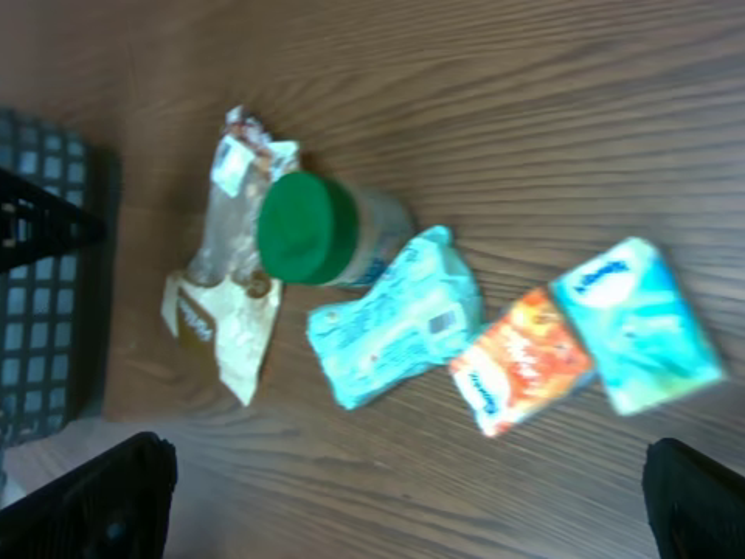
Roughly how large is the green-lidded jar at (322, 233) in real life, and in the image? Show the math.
Actual size ≈ 8.6 cm
Edges: (258, 216), (394, 254)
Apparent size = sqrt((394 - 258)^2 + (254 - 216)^2) = 141 px
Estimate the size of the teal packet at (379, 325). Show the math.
Actual size ≈ 11.4 cm
Edges: (319, 357), (472, 277)
Apparent size = sqrt((472 - 319)^2 + (357 - 277)^2) = 173 px
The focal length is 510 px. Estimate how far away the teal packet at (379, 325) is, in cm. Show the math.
Depth = focal length * actual size / apparent size = 510 * 11.4 / 173 = 33.6 cm
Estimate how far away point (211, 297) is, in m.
0.429
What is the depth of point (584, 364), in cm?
24.7
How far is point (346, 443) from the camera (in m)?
0.370
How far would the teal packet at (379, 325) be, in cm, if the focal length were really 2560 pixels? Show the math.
Depth = focal length * actual size / apparent size = 2560 * 11.4 / 173 = 168.7 cm
